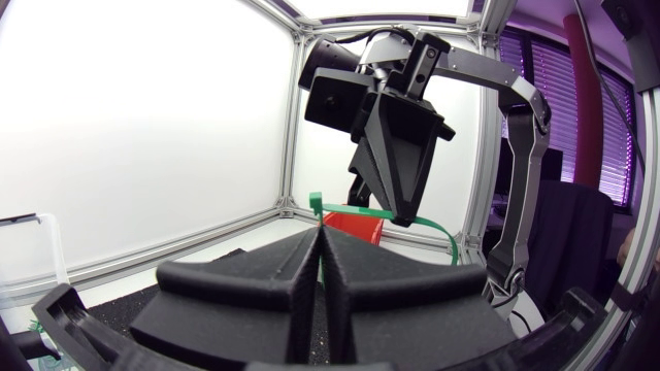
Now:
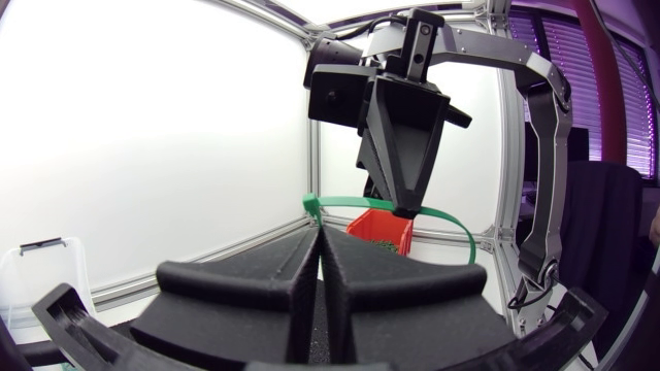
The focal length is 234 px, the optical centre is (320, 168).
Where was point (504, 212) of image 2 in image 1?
[473, 221]
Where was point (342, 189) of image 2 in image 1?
[312, 184]
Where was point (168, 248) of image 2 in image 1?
[140, 230]
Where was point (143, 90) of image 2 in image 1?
[131, 64]
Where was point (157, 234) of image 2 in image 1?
[130, 214]
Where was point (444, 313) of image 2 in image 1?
on the gripper
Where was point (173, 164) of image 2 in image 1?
[152, 143]
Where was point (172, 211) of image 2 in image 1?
[147, 192]
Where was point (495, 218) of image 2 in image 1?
[463, 226]
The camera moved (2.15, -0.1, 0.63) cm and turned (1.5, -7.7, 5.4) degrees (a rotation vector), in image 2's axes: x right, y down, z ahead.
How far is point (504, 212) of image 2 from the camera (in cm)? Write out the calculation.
Match in image 1: (473, 221)
Lens distortion: too large to triangulate
Depth ≈ 55.2 cm
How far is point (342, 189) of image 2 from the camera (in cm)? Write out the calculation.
Match in image 1: (312, 184)
Lens distortion: small
Corrected for the turn = (312, 184) rotated by (-1.5, 7.7, -5.4) degrees = (345, 189)
Shift in x = 345 - 342 = 3 px, too small to triangulate
Depth ≈ 90.0 cm
